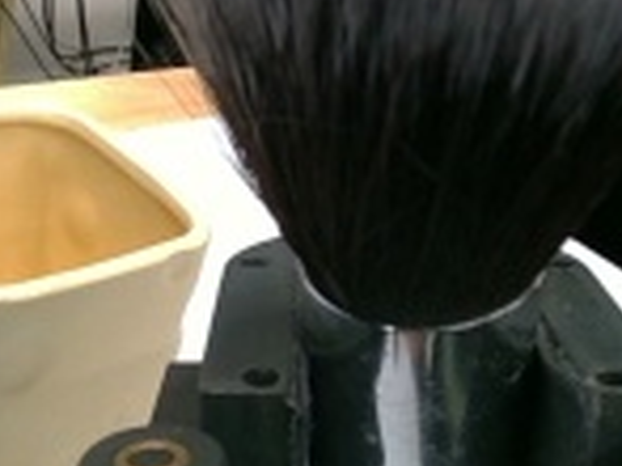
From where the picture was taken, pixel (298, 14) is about 63 millimetres away.
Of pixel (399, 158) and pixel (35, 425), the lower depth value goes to pixel (399, 158).
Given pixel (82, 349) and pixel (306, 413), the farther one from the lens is pixel (82, 349).
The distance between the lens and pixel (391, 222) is 70 millimetres.
